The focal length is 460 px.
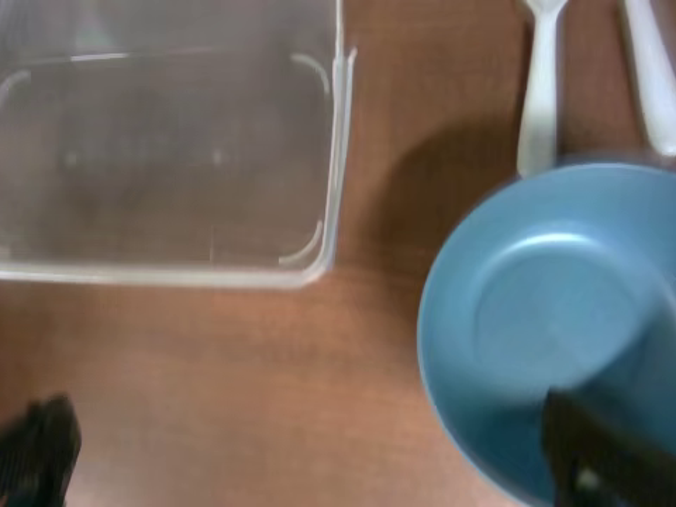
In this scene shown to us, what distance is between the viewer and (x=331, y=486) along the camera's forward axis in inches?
11.30

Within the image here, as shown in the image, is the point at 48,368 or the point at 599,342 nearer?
the point at 599,342

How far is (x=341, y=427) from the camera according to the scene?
29.0 centimetres

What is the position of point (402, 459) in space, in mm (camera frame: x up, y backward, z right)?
(-126, -284, 38)

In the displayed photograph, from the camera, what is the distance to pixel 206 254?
0.31 metres

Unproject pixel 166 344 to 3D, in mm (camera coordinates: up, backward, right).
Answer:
(-63, -307, -119)

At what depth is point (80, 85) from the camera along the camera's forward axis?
33.6 centimetres

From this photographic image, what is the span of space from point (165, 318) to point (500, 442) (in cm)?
22.1

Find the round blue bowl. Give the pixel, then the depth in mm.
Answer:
(583,317), 278 mm

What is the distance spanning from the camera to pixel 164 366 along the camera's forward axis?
306 mm

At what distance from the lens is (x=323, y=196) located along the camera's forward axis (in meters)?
0.30

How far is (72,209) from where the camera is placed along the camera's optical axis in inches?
12.84

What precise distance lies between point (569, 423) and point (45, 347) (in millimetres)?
348

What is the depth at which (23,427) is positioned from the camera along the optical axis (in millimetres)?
73

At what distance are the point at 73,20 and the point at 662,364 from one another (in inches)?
17.72

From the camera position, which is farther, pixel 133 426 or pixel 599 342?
pixel 133 426

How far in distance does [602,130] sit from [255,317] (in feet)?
0.80

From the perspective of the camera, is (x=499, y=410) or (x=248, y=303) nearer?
(x=499, y=410)
